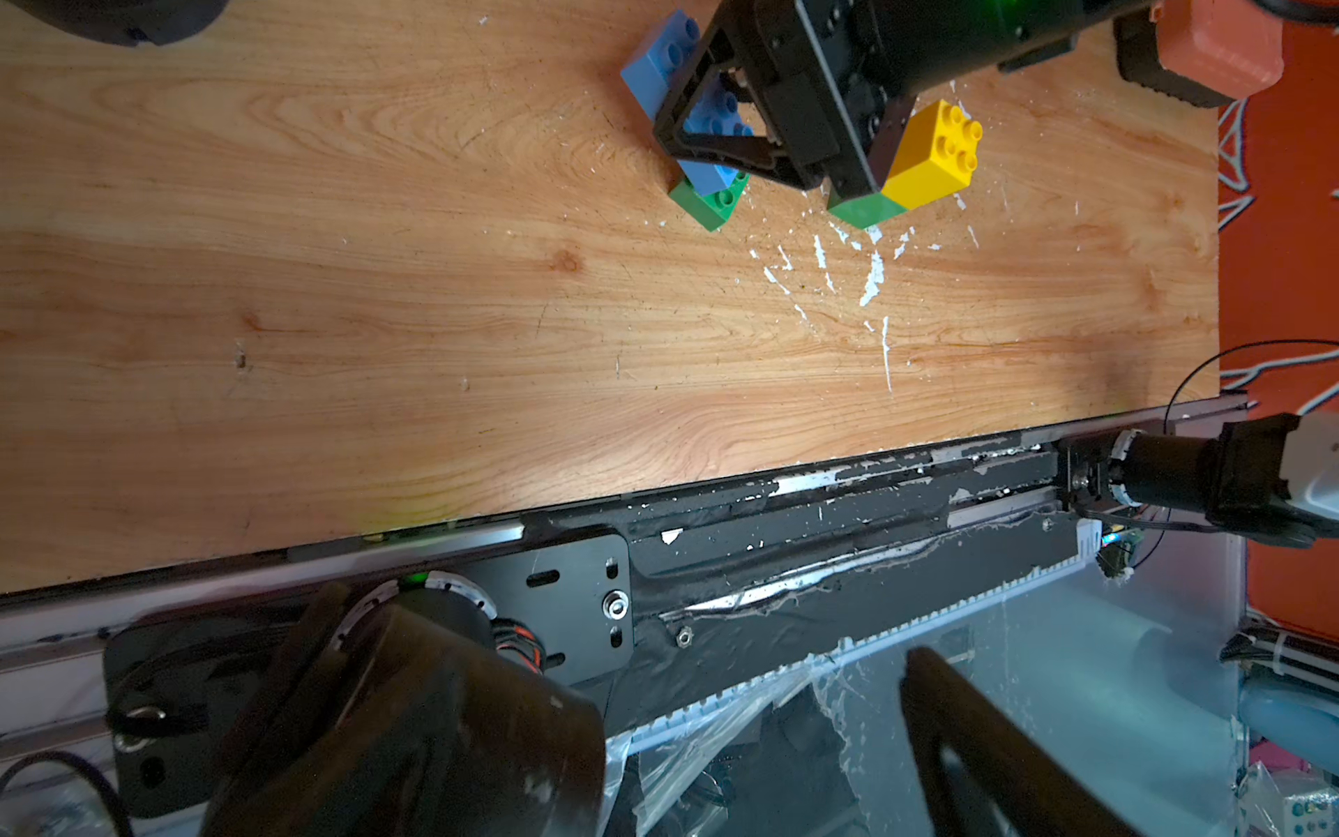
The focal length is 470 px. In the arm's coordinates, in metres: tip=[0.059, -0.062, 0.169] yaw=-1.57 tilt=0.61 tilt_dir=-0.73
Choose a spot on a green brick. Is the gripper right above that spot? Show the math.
Green brick: at (714, 201)
Spot straight below the gripper: (548, 504)
Error right in the image ≈ 0.084 m
Error up in the image ≈ 0.146 m
Image right, in the arm's axes = (cos(yaw), sin(yaw)) = (cos(-1.57), sin(-1.57)) = (0.001, -1.000)
Image up, in the arm's axes = (-sin(yaw), cos(yaw)) = (1.000, 0.001)
Move = error right × image right + error up × image up = 0.084 × (0.001, -1.000) + 0.146 × (1.000, 0.001) = (0.146, -0.084) m
Goal = tip + move = (0.059, -0.062) + (0.146, -0.084) = (0.205, -0.146) m
Length of the move = √(0.146² + (-0.084)²) = 0.168 m
Lined up (within 0.02 m)? 0.168 ≥ 0.02, so no
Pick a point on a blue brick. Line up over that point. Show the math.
Blue brick: at (662, 58)
Spot straight below the gripper: (548, 504)
Error right in the image ≈ 0.047 m
Error up in the image ≈ 0.195 m
Image right, in the arm's axes = (cos(yaw), sin(yaw)) = (cos(-1.57), sin(-1.57)) = (0.001, -1.000)
Image up, in the arm's axes = (-sin(yaw), cos(yaw)) = (1.000, 0.001)
Move = error right × image right + error up × image up = 0.047 × (0.001, -1.000) + 0.195 × (1.000, 0.001) = (0.195, -0.047) m
Goal = tip + move = (0.059, -0.062) + (0.195, -0.047) = (0.254, -0.109) m
Length of the move = √(0.195² + (-0.047)²) = 0.201 m
Already lined up (within 0.02 m)? 0.201 ≥ 0.02, so no
